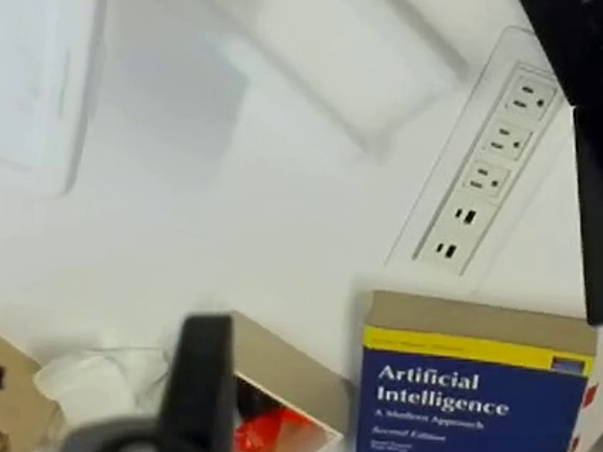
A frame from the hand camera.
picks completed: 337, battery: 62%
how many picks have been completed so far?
337 picks

Along the viewing direction, how far away is the blue book at pixel x=471, y=449? (in metres) A rough figure will do.
0.87 m

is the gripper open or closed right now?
it's open

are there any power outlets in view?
yes, there's a strip of outlets set into the white surface.

How far back from the lens is the spot at pixel x=299, y=363? (in metres) A rough figure will do.
0.90 m

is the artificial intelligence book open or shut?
it's shut

does the spot at pixel x=78, y=334 sit further than 2.3 m away from the lens
Answer yes or no.
no

